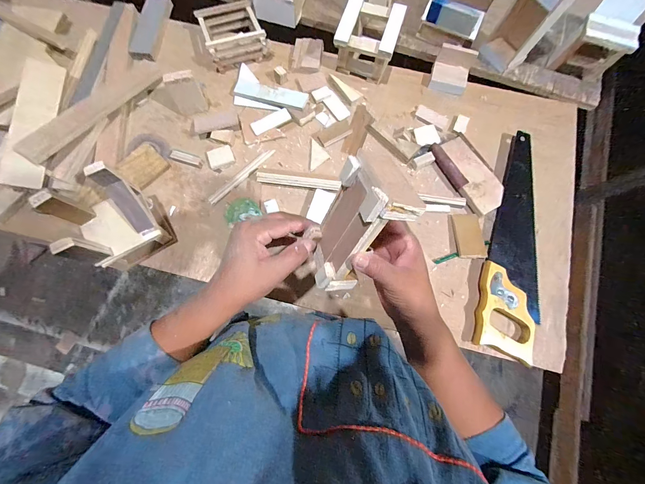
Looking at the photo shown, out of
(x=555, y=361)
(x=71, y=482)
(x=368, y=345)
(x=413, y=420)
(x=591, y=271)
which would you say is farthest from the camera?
(x=591, y=271)

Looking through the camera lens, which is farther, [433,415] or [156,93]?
[156,93]

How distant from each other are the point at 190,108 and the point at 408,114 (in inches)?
17.08

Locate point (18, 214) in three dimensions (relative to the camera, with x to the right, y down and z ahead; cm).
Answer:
(-53.8, -4.8, 49.6)

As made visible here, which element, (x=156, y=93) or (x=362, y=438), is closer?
(x=362, y=438)

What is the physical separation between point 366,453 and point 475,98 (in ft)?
2.167

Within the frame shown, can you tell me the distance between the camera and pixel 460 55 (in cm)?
56.6

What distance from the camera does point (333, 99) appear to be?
0.567 metres

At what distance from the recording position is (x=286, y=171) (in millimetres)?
539

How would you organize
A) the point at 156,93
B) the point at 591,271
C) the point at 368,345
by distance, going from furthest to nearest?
the point at 591,271 > the point at 156,93 > the point at 368,345

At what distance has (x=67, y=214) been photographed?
1.322 ft

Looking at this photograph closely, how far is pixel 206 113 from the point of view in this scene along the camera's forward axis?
56.5cm

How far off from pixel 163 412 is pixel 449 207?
509 mm

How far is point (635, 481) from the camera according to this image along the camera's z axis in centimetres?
81.6

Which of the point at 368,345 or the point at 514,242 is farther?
the point at 514,242

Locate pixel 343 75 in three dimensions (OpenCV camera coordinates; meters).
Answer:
(0.044, -0.352, 0.592)

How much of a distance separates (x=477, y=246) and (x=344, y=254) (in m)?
0.349

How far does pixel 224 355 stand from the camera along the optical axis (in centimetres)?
25.7

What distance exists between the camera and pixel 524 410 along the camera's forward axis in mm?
1201

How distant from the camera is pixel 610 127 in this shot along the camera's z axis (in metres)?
1.312

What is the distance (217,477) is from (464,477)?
17.2 cm

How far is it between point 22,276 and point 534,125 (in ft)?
6.027

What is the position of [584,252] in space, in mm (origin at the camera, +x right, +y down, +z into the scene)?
(1102, 46, 1178)
